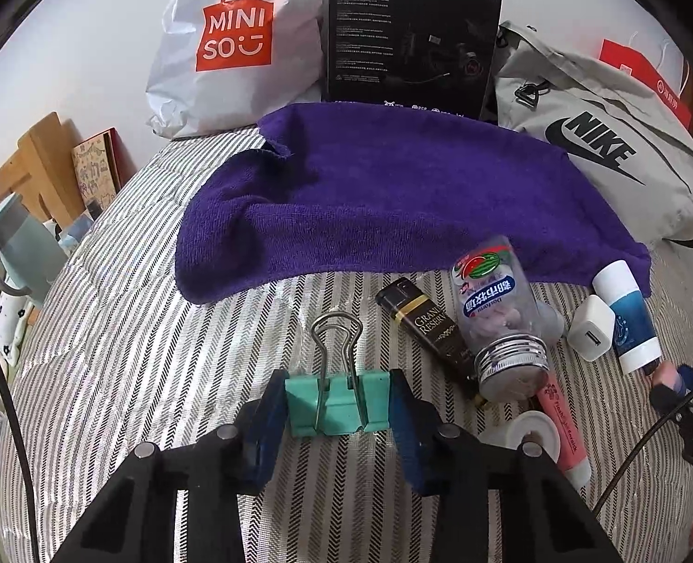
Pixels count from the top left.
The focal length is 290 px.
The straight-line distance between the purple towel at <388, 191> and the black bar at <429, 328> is 4.8 inches.
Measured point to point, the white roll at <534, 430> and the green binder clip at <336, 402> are 3.2 inches apart.
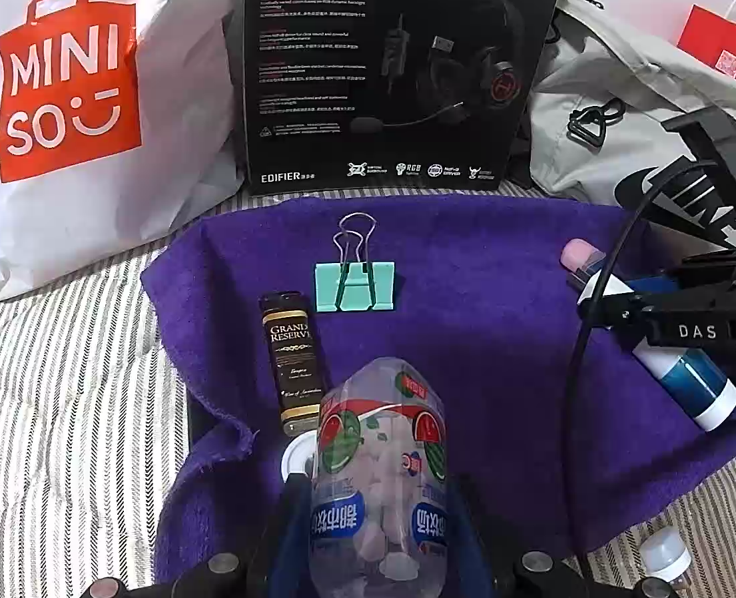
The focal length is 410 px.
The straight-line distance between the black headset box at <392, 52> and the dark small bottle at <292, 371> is 8.6 inches.
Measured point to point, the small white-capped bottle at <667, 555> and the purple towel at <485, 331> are 6.1 inches apart.
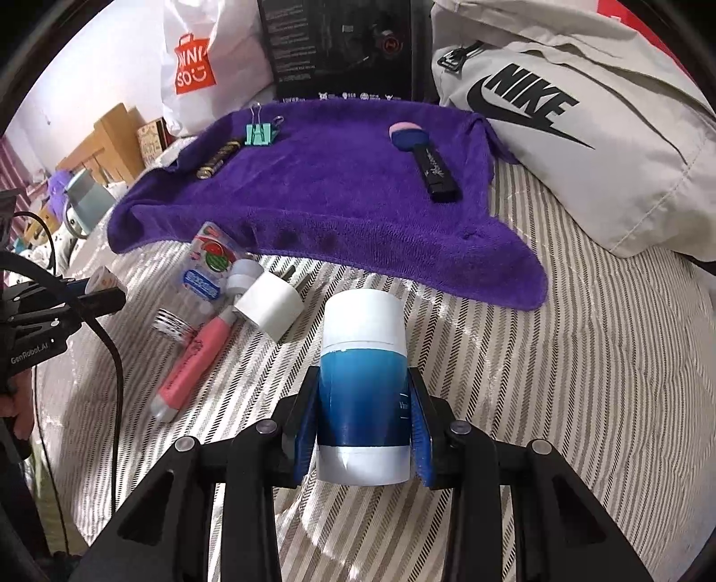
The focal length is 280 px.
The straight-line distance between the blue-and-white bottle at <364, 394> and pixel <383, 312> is 1.3 inches.
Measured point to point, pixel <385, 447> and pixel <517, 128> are 10.5 inches apart.
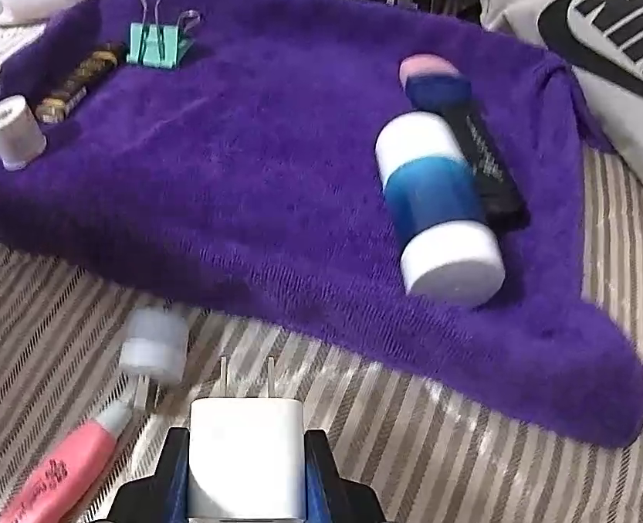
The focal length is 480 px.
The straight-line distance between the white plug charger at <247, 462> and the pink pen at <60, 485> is 3.2 inches.
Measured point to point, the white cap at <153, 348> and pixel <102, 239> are 1.9 inches apart.
